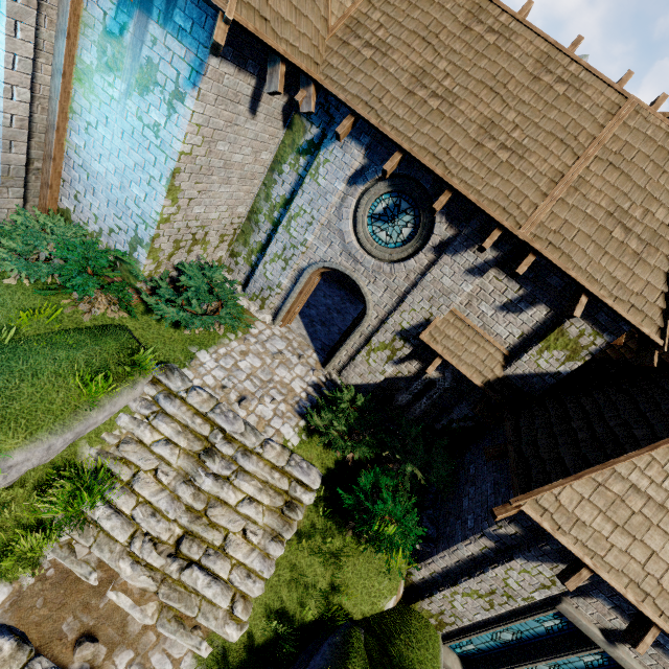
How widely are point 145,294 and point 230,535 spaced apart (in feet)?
17.9

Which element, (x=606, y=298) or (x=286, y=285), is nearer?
(x=606, y=298)

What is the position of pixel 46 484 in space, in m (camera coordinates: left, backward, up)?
(5.25, -6.09, -2.73)

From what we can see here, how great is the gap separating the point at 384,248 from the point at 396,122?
267cm

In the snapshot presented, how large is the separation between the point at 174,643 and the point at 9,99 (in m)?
9.96

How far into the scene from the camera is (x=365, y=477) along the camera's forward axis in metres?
7.71

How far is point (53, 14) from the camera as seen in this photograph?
5.89 meters

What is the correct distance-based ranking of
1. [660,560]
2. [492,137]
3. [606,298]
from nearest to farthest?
[660,560]
[606,298]
[492,137]

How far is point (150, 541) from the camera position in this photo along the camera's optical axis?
635cm

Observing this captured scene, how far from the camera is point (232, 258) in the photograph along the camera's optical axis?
10.2 meters

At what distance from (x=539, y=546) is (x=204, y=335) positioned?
27.6ft

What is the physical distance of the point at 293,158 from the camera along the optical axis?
8.46 meters

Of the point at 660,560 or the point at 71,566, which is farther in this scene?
the point at 71,566

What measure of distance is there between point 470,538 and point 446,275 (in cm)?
561

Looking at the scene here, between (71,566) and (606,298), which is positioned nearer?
(71,566)

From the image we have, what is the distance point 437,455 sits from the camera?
8.34m

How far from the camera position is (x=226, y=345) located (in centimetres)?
882

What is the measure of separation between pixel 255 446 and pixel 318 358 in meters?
3.64

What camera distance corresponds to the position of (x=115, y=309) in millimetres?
7633

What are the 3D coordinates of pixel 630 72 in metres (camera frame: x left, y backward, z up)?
(-6.28, -7.09, 5.55)

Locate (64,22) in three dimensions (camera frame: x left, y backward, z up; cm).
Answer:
(479, -593, 553)

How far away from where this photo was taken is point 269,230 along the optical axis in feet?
30.9

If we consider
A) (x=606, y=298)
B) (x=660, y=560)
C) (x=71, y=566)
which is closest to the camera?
(x=660, y=560)
